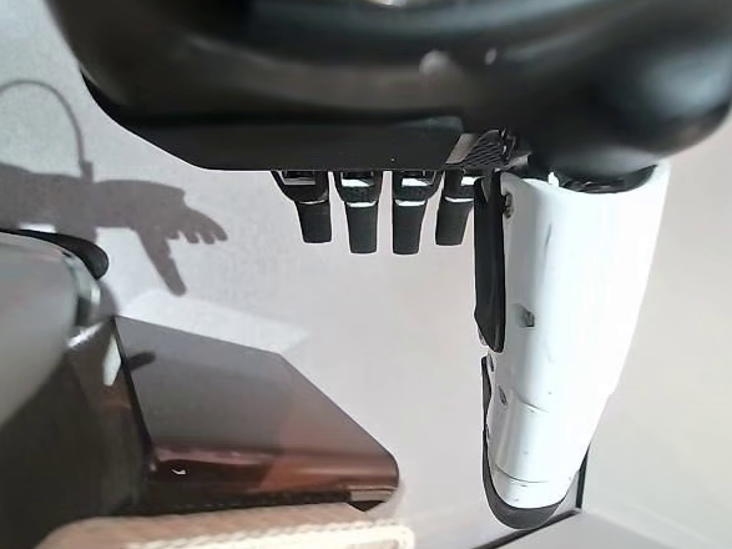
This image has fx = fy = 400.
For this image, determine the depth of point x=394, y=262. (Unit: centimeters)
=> 94.6 cm
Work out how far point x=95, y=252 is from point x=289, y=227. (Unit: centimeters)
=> 30.6 cm
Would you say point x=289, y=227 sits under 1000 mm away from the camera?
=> yes
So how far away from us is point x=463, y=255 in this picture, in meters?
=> 1.088 m
